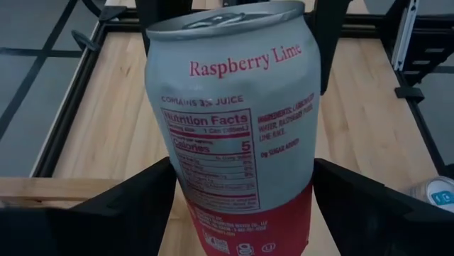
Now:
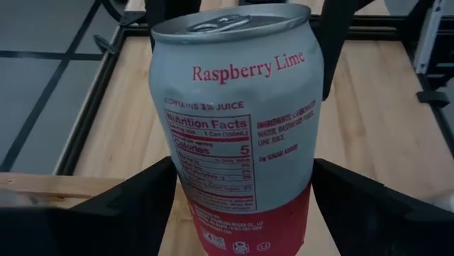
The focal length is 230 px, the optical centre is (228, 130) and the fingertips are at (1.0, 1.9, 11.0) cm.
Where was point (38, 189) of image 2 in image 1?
[12, 193]
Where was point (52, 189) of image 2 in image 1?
[28, 192]
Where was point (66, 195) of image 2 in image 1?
[45, 198]
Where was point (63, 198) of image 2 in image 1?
[41, 202]
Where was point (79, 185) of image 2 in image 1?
[59, 187]
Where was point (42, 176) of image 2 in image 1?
[17, 179]
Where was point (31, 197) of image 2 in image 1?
[4, 202]
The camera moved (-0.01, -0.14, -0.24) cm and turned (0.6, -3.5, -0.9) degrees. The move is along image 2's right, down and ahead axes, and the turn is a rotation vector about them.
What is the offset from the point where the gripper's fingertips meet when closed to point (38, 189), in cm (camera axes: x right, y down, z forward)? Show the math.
In image 1: (12, 193)
Lens distortion: small
Without the rotation = (12, 193) rotated by (-0.6, 3.5, 0.9) degrees = (36, 189)
Disparity in x = 36 - 38 = -2 px, too small to triangulate
Depth ≈ 24.6 cm
Right of the camera ≈ -20.6 cm
Down from the camera ≈ 6.4 cm
From the fingertips = (right, down, depth) - fingertips = (-20.6, 6.4, 24.6) - (1.0, 1.9, 11.0) = (-21.6, 4.5, 13.6) cm
Is that point where the fingertips would close? no
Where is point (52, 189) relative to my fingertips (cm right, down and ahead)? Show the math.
In image 1: (28, 192)
Lens distortion: small
Without the rotation = (28, 192) rotated by (-0.6, 3.5, 0.9) degrees = (50, 189)
Disparity in x = 50 - 52 = -2 px, too small to triangulate
Depth ≈ 24.8 cm
Right of the camera ≈ -19.3 cm
Down from the camera ≈ 6.5 cm
From the fingertips = (right, down, depth) - fingertips = (-19.3, 6.5, 24.8) - (1.0, 1.9, 11.0) = (-20.3, 4.6, 13.8) cm
Is that point where the fingertips would close? no
